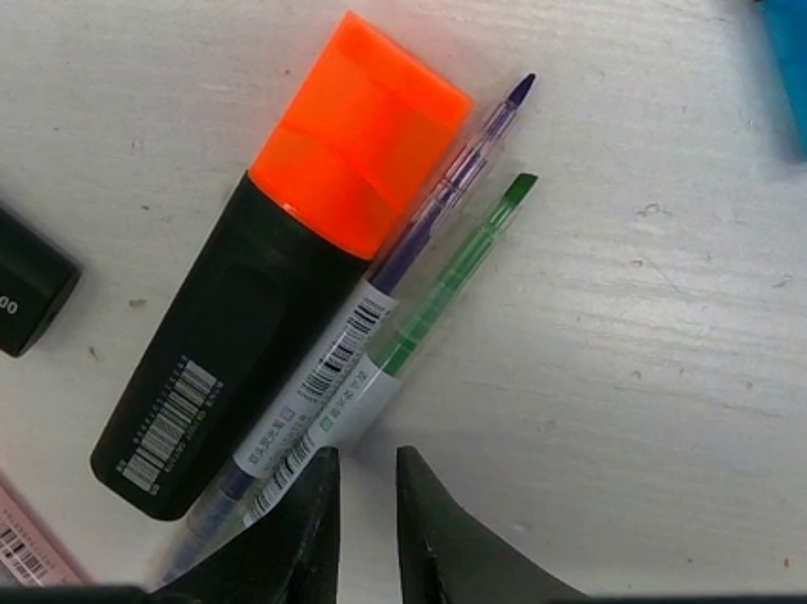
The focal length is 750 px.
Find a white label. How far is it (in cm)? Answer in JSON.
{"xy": [326, 369], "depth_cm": 14.6}
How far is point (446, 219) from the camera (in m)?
0.14
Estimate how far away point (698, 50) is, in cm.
12.6
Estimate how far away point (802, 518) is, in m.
0.16
